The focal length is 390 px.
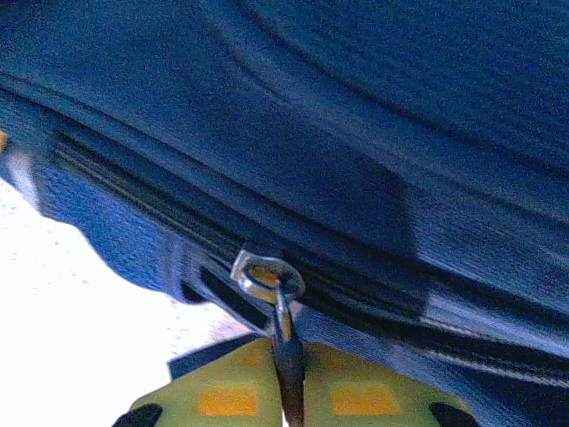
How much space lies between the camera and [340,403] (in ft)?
0.211

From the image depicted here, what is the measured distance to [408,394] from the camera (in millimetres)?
65

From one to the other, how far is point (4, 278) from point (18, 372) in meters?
0.066

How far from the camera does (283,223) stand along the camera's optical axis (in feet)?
0.283

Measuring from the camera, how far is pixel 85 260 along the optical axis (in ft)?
0.788

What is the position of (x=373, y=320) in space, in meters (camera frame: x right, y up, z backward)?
(0.021, -0.026, -0.093)

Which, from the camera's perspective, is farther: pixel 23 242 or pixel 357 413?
pixel 23 242

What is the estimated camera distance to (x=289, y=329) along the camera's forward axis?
7.7 centimetres

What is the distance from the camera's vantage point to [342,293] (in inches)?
3.51

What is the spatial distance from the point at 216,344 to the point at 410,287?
5.18 inches

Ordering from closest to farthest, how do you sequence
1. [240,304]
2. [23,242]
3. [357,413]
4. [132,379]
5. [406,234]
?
1. [357,413]
2. [406,234]
3. [240,304]
4. [132,379]
5. [23,242]

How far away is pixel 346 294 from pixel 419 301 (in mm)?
16

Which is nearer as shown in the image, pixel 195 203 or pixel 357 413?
pixel 357 413

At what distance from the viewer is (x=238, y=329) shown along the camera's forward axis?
0.611 feet

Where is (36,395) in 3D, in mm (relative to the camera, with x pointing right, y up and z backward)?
(-158, -116, -247)

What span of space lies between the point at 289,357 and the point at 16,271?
27.2 cm

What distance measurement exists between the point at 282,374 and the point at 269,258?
0.082 feet

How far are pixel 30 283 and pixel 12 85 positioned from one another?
22.6 cm

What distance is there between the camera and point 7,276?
275mm

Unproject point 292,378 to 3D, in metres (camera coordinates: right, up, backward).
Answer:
(0.002, -0.032, -0.075)

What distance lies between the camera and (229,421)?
0.060m

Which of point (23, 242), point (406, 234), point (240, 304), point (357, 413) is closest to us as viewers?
point (357, 413)

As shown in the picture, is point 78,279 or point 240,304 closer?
point 240,304
